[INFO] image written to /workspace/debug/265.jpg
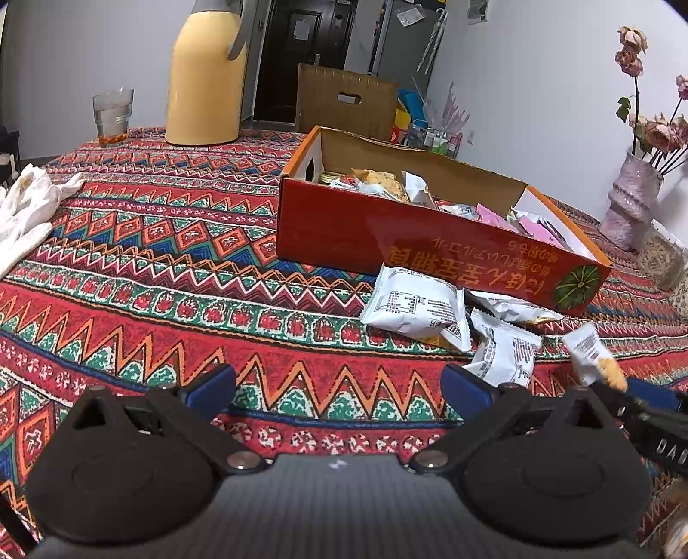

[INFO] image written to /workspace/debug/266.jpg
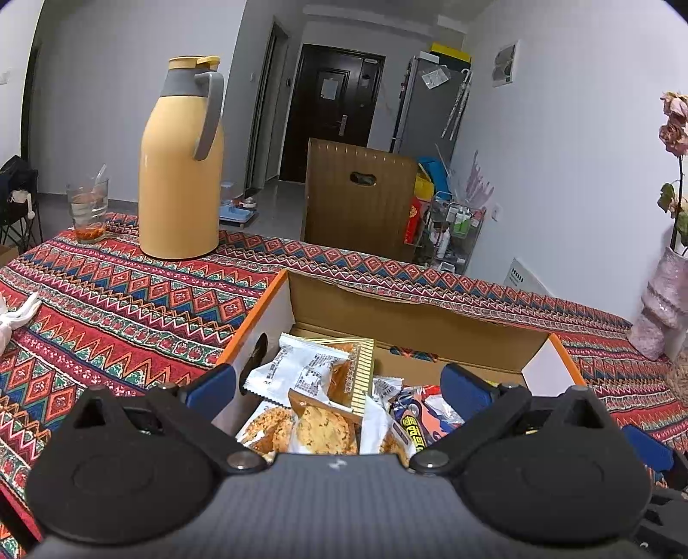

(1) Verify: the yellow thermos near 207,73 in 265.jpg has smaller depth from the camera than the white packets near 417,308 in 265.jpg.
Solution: No
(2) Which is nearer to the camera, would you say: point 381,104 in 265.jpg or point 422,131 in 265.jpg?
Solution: When point 381,104 in 265.jpg and point 422,131 in 265.jpg are compared by distance to the camera, the closer is point 381,104 in 265.jpg.
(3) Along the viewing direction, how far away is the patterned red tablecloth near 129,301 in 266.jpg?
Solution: Relative to the camera, the patterned red tablecloth near 129,301 in 266.jpg sits at a depth of 0.336 metres.
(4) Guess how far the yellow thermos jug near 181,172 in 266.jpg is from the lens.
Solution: From the lens, the yellow thermos jug near 181,172 in 266.jpg is about 0.388 metres away.
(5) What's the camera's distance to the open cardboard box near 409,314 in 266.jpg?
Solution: The distance between the lens and the open cardboard box near 409,314 in 266.jpg is 0.338 metres.
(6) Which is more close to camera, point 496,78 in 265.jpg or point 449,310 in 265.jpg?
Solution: When point 496,78 in 265.jpg and point 449,310 in 265.jpg are compared by distance to the camera, the closer is point 449,310 in 265.jpg.
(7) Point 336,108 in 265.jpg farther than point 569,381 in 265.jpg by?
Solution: Behind point 569,381 in 265.jpg, at a greater camera distance, sits point 336,108 in 265.jpg, by 0.828 metres.
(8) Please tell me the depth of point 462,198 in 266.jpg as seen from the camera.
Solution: Point 462,198 in 266.jpg sits 2.280 metres from the camera.
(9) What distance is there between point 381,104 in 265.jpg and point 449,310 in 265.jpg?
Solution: The estimated distance from point 449,310 in 265.jpg to point 381,104 in 265.jpg is 1.115 metres.
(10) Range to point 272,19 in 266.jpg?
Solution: The range from the camera to point 272,19 in 266.jpg is 2.356 metres.
